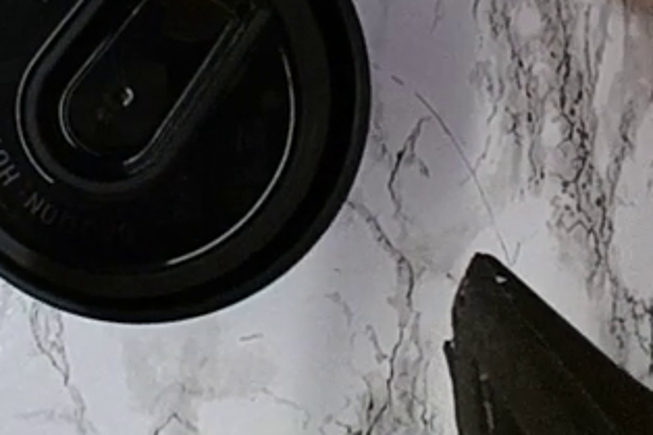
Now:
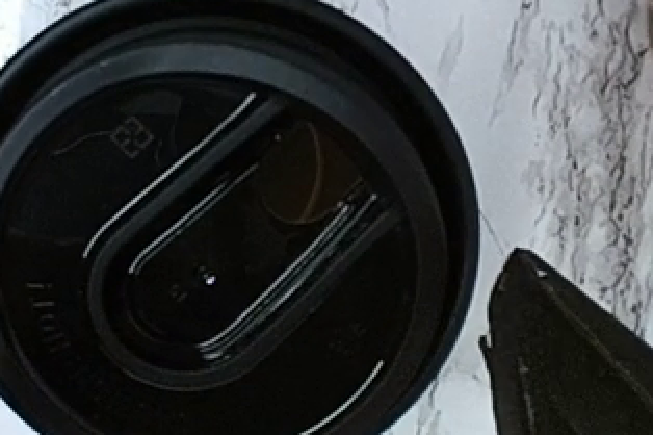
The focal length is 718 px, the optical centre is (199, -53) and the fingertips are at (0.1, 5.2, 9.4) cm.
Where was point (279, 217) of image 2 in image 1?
[179, 37]
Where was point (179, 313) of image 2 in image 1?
[108, 134]
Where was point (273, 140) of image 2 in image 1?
out of view
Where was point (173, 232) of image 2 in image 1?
[91, 62]
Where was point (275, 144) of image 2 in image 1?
out of view
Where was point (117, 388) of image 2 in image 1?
[63, 208]
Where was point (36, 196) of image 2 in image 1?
out of view
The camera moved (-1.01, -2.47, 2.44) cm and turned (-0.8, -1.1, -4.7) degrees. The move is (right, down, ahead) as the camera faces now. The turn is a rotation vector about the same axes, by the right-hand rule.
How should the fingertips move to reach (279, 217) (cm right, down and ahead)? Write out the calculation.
In image 1: (179, 37)
Lens distortion: significant, but it mostly cancels in the depth
Without the rotation = (179, 37) rotated by (0.8, 1.1, 4.7) degrees = (186, 25)
Disparity in y = 25 − 217 = -192 px
Pixels from centre = 25 − (-53) = 78 px
Depth = (focal length × move down − pixels from centre × move ahead) ÷ disparity = (718 × (-2.47) − 78 × 2.44) ÷ (-192) = (-1773.46 − 190.32) ÷ (-192) = -1963.78 ÷ (-192) = 10.2 cm
Right of the camera ≈ 1.2 cm
Down from the camera ≈ 4.0 cm
Offset = (right, down, depth) − fingertips = (1.2, 4.0, 10.2) − (0.1, 5.2, 9.4) = (1.1, -1.2, 0.8) cm
Between the fingers? maybe
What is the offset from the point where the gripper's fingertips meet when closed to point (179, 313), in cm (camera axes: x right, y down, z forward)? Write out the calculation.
In image 1: (108, 134)
Lens distortion: too large to triangulate
Depth ≈ 9.6 cm
Right of the camera ≈ -0.3 cm
Down from the camera ≈ 5.3 cm
Offset = (right, down, depth) − fingertips = (-0.3, 5.3, 9.6) − (0.1, 5.2, 9.4) = (-0.4, 0.1, 0.2) cm
Between the fingers? yes
